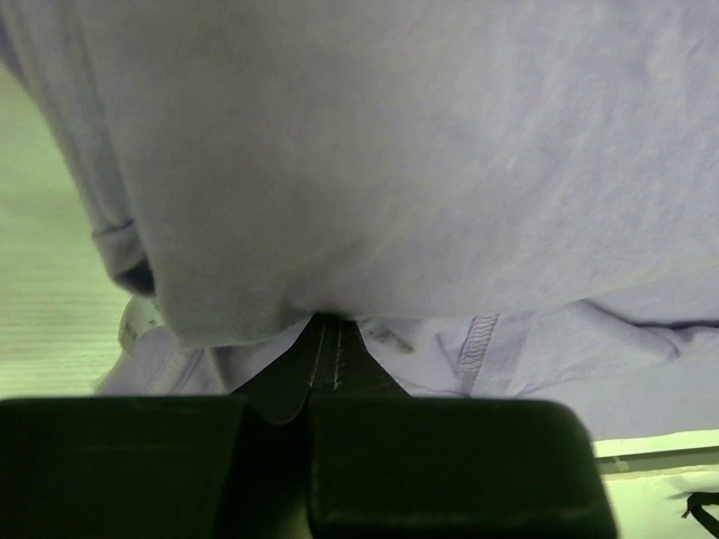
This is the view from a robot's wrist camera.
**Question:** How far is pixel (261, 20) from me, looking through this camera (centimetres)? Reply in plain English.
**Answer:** Seen from the camera, pixel (261, 20) lies at a depth of 8.6 cm.

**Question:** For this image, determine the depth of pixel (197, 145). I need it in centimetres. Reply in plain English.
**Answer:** Along the camera's viewing axis, pixel (197, 145) is 9.5 cm out.

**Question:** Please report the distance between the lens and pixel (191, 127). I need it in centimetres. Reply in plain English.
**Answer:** From the viewpoint of this photo, pixel (191, 127) is 9.3 cm away.

